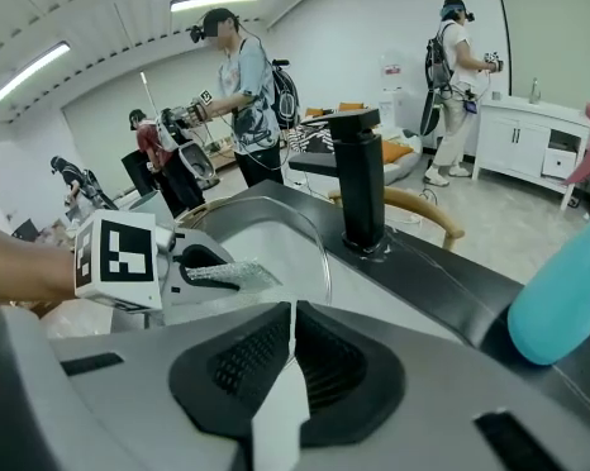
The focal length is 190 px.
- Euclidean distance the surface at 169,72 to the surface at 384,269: 15.0 ft
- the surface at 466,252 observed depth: 3.3 ft
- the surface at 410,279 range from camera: 0.7 ft
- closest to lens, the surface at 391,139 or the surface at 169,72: the surface at 391,139
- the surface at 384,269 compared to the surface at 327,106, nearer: the surface at 384,269
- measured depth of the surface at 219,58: 9.0 ft
